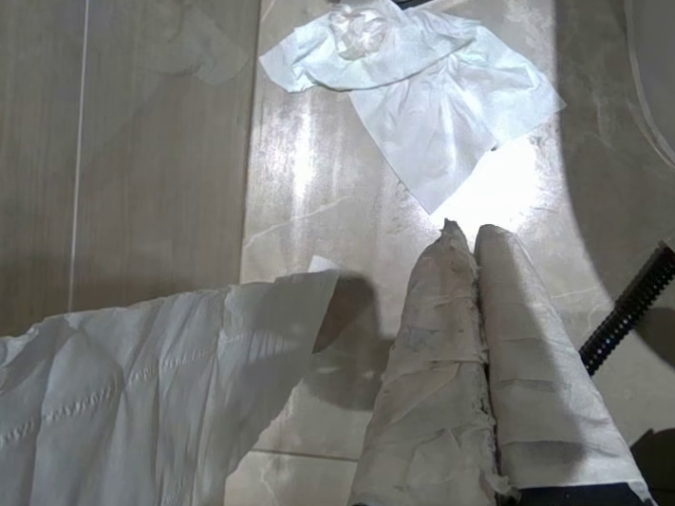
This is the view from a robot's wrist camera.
* **farther from viewpoint the spot at x=214, y=309 vs the spot at x=573, y=117:** spot at x=573, y=117
* **the spot at x=46, y=425 vs the spot at x=384, y=266 nearer:** spot at x=46, y=425
* **sensor-to-spot at x=343, y=307 distance (inches):** 23.1
